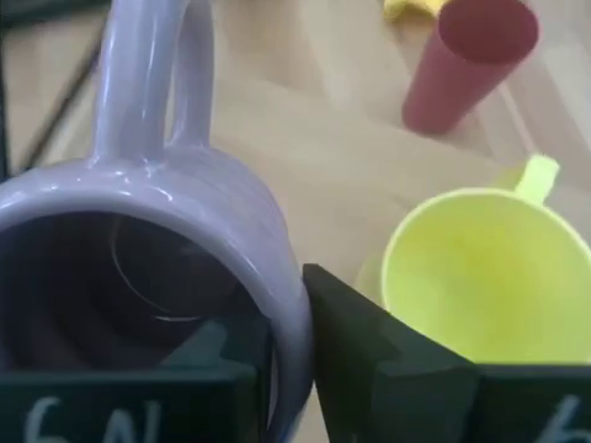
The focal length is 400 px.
Robot, is the lilac mug at (101,271) under 100 mm from your finger tips?
=> yes
